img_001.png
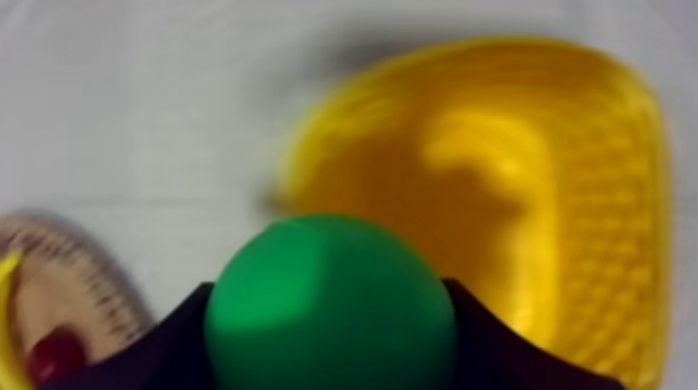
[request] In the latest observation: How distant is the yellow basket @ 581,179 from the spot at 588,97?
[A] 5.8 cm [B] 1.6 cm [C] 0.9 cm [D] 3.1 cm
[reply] A
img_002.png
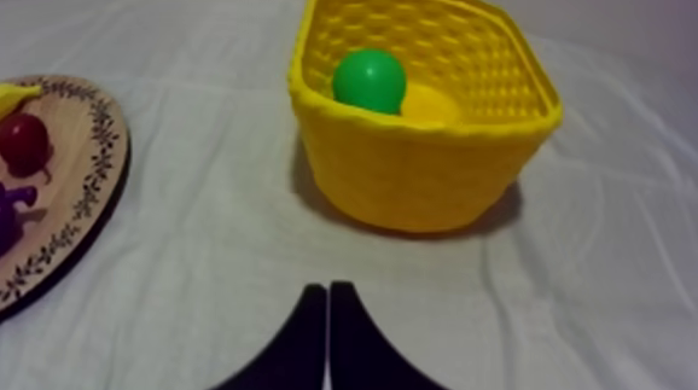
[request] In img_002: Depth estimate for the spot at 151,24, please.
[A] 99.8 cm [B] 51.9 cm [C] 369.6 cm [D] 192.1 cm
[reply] B
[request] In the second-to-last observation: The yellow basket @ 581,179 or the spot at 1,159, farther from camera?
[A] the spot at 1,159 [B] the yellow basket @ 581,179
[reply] A
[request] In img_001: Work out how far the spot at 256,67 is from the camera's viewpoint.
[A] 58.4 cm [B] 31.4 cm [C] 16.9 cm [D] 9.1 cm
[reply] B
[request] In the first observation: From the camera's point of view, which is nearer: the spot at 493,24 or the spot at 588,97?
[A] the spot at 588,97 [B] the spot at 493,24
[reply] A
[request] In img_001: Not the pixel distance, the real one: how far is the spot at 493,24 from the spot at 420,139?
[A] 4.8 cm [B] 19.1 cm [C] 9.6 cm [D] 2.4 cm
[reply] C
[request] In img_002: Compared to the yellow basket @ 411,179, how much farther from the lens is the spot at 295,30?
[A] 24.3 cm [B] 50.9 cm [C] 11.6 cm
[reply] A
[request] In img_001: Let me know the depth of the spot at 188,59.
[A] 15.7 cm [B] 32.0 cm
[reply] B
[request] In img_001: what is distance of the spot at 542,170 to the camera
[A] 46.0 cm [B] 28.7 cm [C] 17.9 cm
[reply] B
